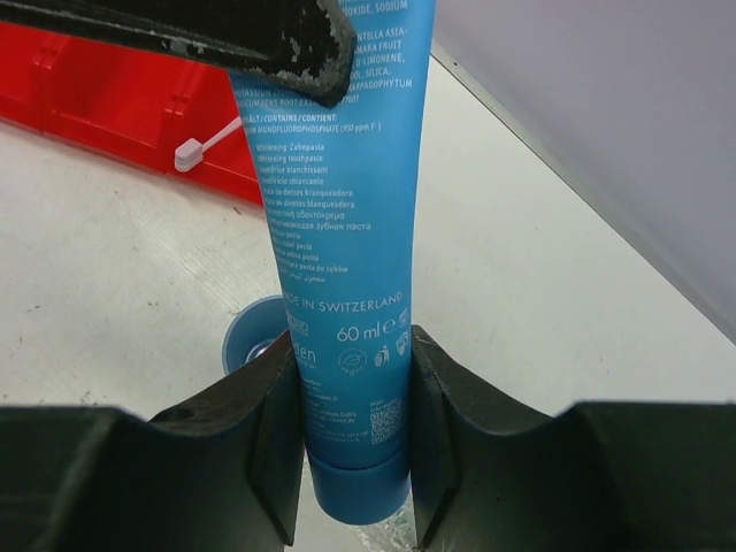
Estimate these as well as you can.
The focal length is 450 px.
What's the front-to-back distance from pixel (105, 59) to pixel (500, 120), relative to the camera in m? 0.139 meters
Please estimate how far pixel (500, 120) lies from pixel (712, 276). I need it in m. 0.363 meters
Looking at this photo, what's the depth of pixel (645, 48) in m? 0.476 meters
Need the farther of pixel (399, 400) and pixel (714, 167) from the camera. Pixel (714, 167)
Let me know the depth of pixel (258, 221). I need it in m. 0.498 meters
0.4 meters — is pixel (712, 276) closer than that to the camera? Nope
